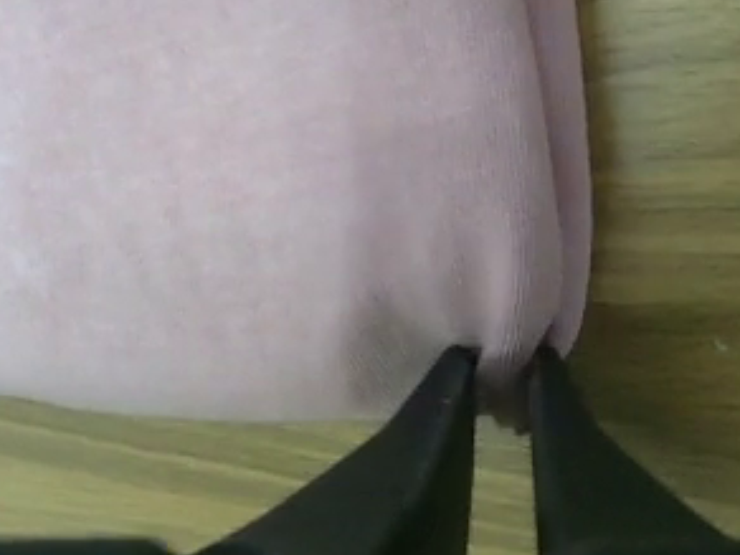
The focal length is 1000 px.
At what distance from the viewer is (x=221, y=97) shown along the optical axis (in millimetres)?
145

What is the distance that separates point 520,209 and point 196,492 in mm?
103

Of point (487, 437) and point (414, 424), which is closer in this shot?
point (414, 424)

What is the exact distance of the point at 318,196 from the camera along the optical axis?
0.464 feet

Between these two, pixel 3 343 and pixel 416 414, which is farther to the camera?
pixel 3 343

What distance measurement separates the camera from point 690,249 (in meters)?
0.131

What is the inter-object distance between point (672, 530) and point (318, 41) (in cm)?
8.2

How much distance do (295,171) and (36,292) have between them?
0.056 meters

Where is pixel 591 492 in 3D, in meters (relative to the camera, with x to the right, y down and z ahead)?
(0.020, 0.020, 0.089)

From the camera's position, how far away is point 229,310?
0.156 m

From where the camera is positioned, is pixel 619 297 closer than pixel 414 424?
No

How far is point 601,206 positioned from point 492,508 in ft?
0.143

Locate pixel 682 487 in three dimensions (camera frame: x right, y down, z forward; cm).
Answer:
(4.7, 3.2, 14.6)

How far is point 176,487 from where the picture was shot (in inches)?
7.98

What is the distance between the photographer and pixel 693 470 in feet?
0.473

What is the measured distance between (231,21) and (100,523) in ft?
0.399

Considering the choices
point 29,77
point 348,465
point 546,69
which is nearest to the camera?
point 348,465

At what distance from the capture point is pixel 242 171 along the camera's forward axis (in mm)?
147

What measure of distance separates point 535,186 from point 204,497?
105mm

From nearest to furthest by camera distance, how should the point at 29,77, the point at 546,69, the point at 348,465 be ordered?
the point at 348,465, the point at 546,69, the point at 29,77

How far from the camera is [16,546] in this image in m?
0.038

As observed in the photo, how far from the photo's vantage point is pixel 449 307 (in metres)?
0.139

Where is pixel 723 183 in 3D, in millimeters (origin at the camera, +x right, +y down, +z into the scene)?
(46, -12, 125)
